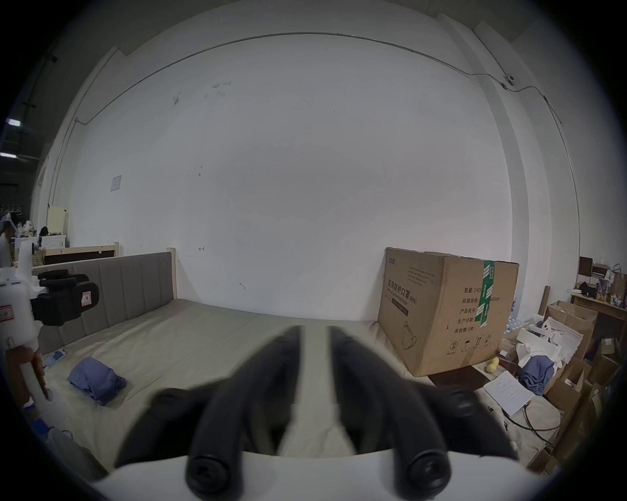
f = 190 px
| measured depth of the spot at (297, 411) | 41.7cm |
| measured depth of the spot at (302, 170) | 113.0cm |
| measured depth of the spot at (477, 232) | 112.2cm |
| measured depth of the spot at (270, 261) | 117.0cm |
| measured depth of the spot at (234, 313) | 110.7cm |
| measured depth of the spot at (373, 280) | 117.0cm |
| the spot at (268, 161) observed depth | 113.0cm |
| distance from the spot at (268, 161) to the spot at (302, 170) | 23.9cm |
